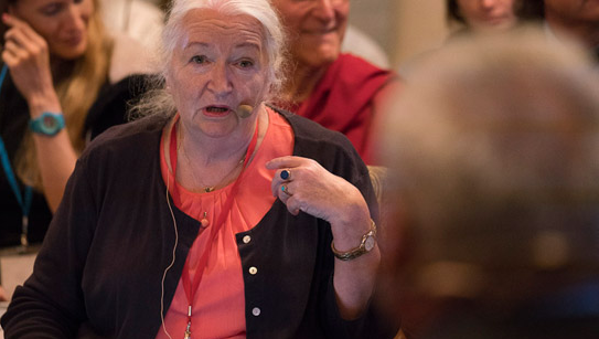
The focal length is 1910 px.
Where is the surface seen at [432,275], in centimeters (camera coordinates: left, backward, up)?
(-12, -168, -9)

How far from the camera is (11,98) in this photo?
6196 mm

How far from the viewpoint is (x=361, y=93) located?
6.03m

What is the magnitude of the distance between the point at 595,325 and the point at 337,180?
2061 millimetres

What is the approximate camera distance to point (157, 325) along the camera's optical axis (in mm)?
4120

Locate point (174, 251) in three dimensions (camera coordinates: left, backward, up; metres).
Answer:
(0.27, -4.17, -0.18)

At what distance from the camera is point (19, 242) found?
5.97 metres

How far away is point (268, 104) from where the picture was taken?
4.74 metres

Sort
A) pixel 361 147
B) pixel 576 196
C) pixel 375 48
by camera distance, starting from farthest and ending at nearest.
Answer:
pixel 375 48, pixel 361 147, pixel 576 196

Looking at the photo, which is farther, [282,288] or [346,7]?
[346,7]

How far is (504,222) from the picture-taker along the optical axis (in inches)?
63.8

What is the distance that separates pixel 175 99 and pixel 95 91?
66.1 inches

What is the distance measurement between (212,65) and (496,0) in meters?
3.19

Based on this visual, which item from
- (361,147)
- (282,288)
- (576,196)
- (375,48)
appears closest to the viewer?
(576,196)

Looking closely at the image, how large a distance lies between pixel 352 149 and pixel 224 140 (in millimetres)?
295

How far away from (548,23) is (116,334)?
2.42 meters

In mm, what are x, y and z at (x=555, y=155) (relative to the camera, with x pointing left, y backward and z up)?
(-211, -1581, 12)

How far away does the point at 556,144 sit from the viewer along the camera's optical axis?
1584mm

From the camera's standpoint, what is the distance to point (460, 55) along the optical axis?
1.64m

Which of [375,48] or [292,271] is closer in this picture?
[292,271]

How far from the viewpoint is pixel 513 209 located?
5.29ft

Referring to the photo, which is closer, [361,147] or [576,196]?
[576,196]

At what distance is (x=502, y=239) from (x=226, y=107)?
272cm
